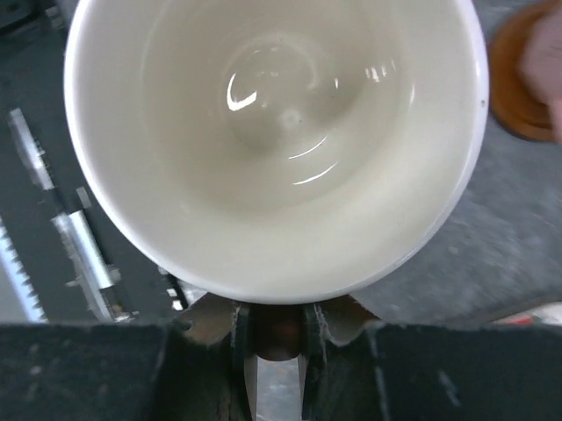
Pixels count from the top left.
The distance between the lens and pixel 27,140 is 32 centimeters.
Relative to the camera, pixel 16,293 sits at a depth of 33 centimeters.
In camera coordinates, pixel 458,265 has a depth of 32 centimeters.
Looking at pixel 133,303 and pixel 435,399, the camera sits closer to pixel 435,399.
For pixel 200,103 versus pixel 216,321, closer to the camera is pixel 216,321.
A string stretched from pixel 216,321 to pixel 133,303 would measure 28 centimeters.
